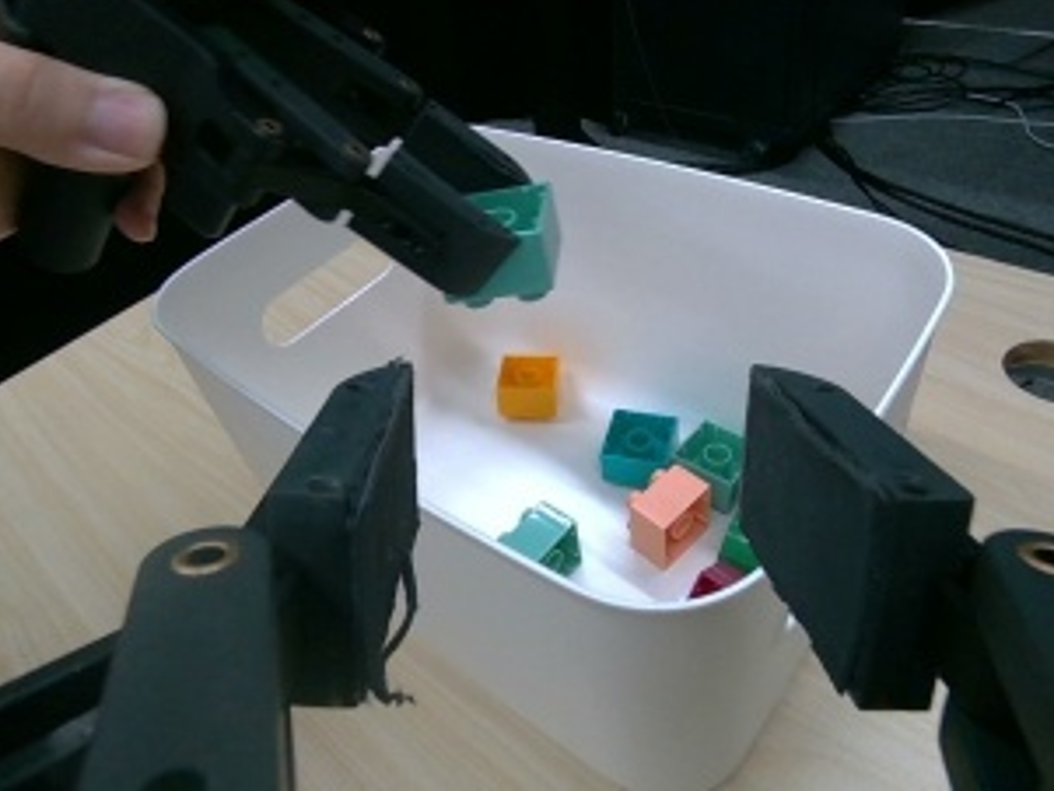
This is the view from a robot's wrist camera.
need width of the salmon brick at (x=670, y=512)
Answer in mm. 42 mm, roughly.
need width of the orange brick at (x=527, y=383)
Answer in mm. 32 mm, roughly.
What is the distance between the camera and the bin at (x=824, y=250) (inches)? Roughly 11.2 in.
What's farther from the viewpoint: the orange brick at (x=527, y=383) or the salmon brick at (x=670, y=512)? The orange brick.
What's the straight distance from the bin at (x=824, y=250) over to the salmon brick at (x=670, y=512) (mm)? Close to 123 mm.
